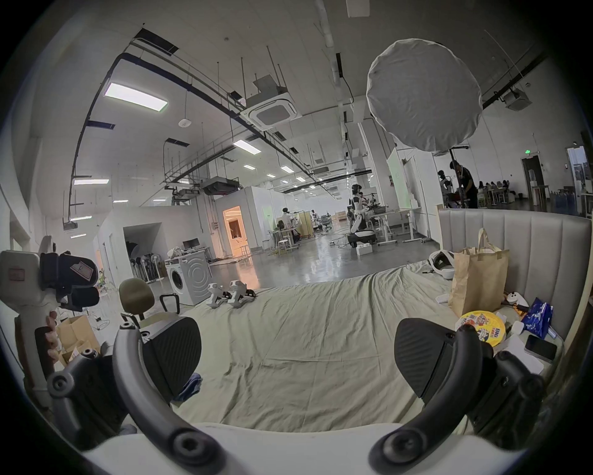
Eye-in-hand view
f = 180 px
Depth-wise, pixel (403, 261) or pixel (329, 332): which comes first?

pixel (329, 332)

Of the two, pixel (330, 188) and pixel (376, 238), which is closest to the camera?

pixel (376, 238)

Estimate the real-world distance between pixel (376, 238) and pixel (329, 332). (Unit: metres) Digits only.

4.02

